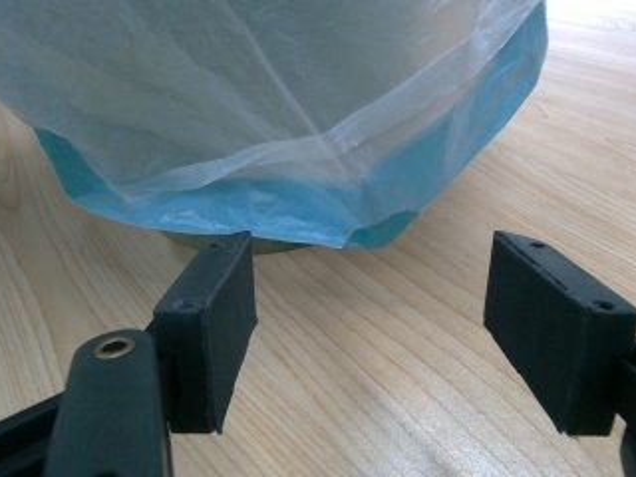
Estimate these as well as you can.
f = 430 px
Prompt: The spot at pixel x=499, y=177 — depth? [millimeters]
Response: It's 232 mm away.

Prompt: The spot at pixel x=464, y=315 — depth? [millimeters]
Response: It's 173 mm away.

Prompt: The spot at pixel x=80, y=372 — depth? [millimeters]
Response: It's 62 mm away.

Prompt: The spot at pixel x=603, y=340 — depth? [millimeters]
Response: It's 68 mm away.

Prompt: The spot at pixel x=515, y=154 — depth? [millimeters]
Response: It's 246 mm away.

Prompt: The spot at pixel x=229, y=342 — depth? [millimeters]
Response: It's 83 mm away.

